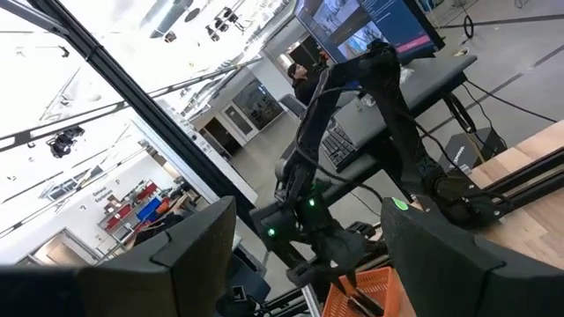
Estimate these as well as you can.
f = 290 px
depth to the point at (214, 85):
4920 mm.
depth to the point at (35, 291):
36 mm.
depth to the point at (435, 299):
75 mm.
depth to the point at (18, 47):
2743 mm.
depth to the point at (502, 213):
544 mm.
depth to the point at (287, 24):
4776 mm.
